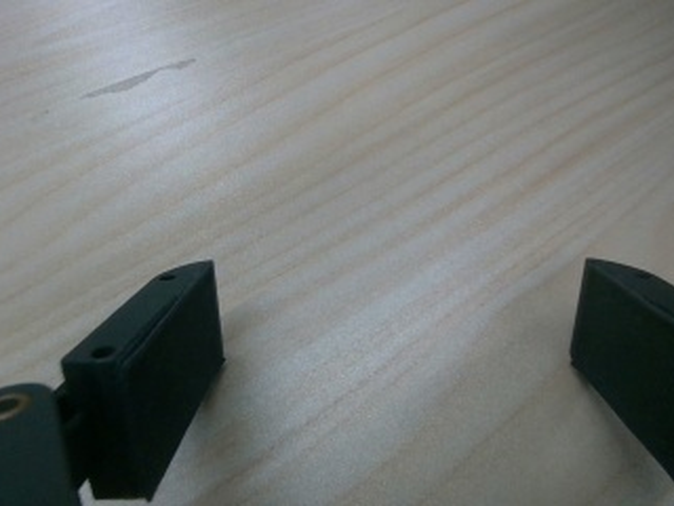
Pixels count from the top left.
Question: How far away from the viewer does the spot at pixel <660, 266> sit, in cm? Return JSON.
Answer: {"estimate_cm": 12.7}

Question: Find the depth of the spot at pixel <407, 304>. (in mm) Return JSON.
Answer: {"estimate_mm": 124}

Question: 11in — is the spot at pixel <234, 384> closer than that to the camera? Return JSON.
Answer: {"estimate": true}

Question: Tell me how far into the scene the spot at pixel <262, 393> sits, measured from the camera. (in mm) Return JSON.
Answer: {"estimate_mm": 114}

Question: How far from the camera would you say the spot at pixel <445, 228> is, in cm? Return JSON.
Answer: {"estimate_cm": 13.5}

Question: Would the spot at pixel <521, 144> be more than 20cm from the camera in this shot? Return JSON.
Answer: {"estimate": false}

